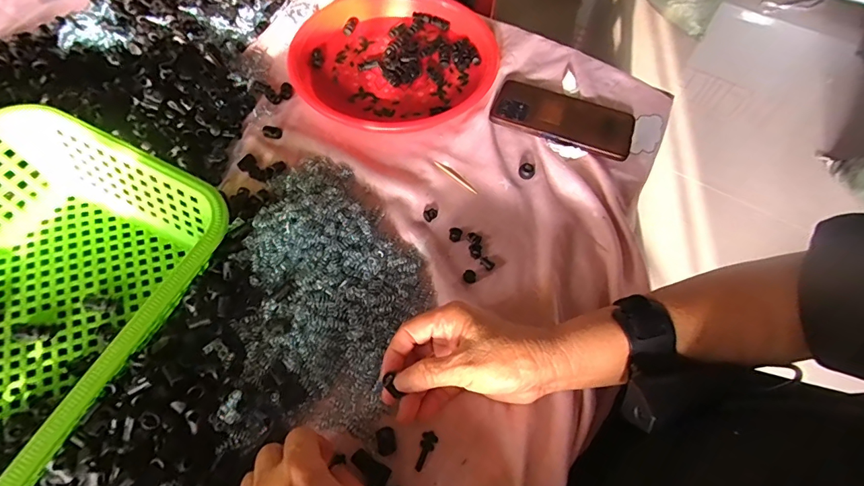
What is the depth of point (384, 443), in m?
0.34
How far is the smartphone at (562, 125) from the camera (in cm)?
51.6
